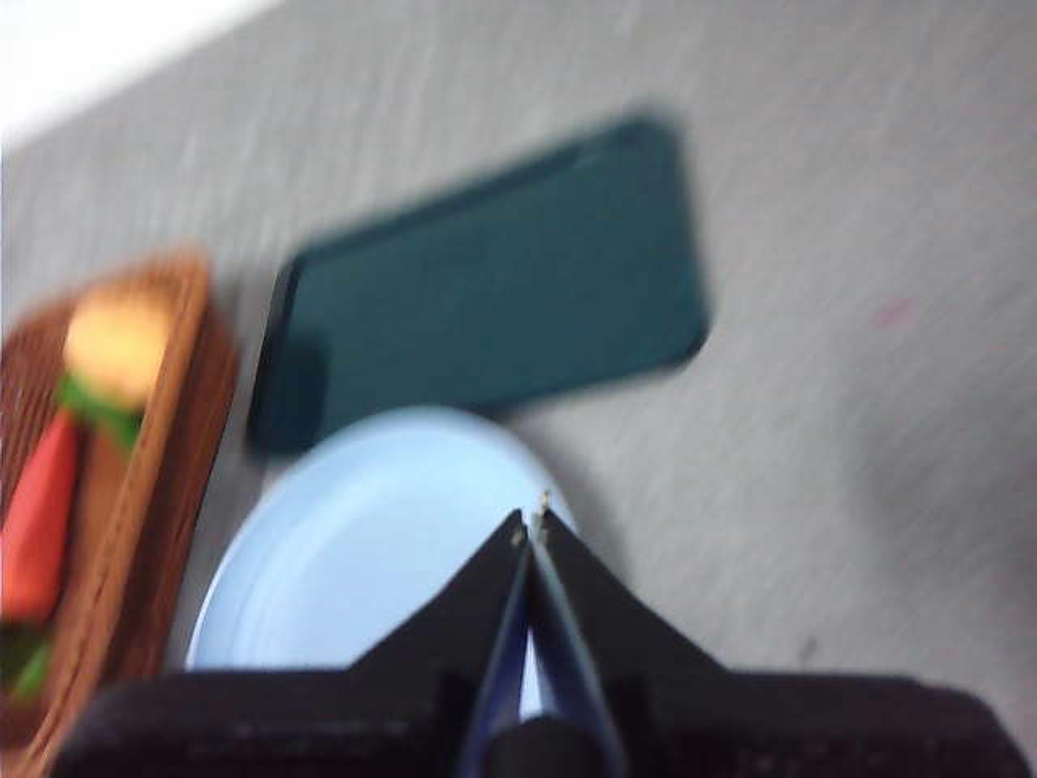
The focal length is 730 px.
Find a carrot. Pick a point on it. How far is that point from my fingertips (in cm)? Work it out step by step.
Where the fingertips would meet: at (537, 562), depth: about 12.3 cm
Carrot: at (36, 511), depth: about 44.3 cm
Ahead = object depth - fingertip depth = 44.3 - 12.3 = 32.0 cm
Right of the fingertips: about -30.0 cm
Down from the fingertips: about 4.6 cm
Distance = sqrt(ahead^2 + right^2 + down^2) = sqrt(32.0^2 + (-30.0)^2 + 4.6^2) = 44.1 cm
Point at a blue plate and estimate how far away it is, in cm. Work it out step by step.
Position in the image: (358, 553)
Edges: (193, 635), (524, 444)
Span in the image = sqrt((524 - 193)^2 + (635 - 444)^2) = 382 px
Physical span: about 17.6 cm
Depth = focal length * physical span / span in the image = 730 * 17.6 / 382 = 33.6 cm
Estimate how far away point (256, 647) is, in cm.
34.5
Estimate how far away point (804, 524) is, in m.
0.265
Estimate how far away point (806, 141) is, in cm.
34.1
